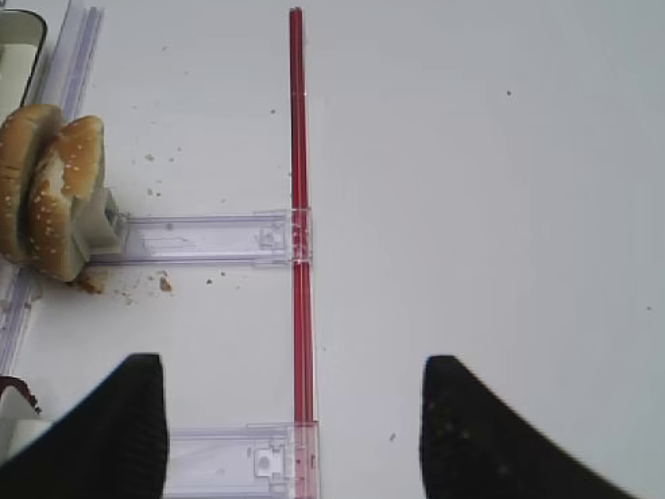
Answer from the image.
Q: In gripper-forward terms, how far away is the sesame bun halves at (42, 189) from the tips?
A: 19.7 centimeters
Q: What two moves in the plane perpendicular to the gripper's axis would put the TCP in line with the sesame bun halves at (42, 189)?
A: 12.0 centimeters left, 3.3 centimeters down
